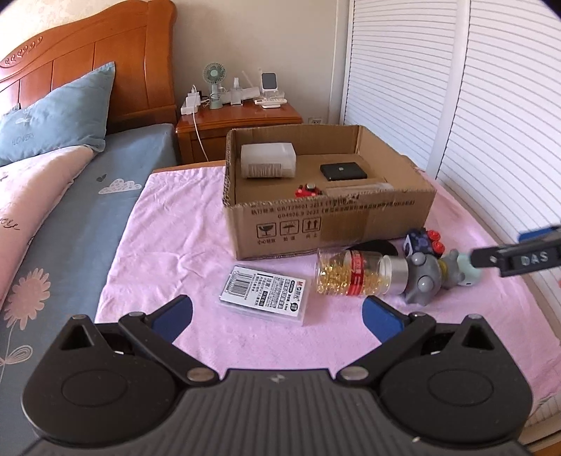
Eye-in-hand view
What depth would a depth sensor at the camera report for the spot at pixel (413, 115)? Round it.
around 73 cm
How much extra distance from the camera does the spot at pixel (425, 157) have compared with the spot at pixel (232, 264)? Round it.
around 43 cm
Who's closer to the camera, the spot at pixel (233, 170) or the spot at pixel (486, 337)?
the spot at pixel (486, 337)
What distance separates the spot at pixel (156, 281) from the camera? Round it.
around 27 cm
